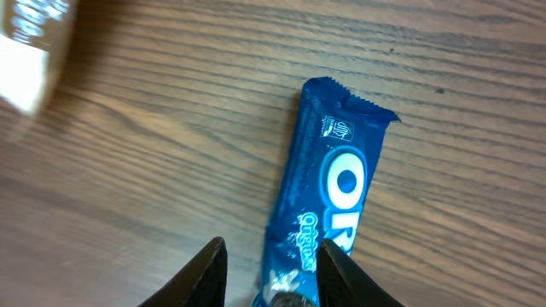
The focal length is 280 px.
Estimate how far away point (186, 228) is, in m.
0.185
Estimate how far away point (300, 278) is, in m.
0.145
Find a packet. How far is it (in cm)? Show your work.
Position in the image: (342, 124)
Endpoints: (280, 189), (361, 210)
Apparent size = √((361 - 280)² + (210 - 189)²) = 84 px
Actual size ≈ 4.4 cm
Distance from the camera = focal length · actual size / apparent size = 280 · 4.4 / 84 = 14.7 cm
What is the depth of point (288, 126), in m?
0.176
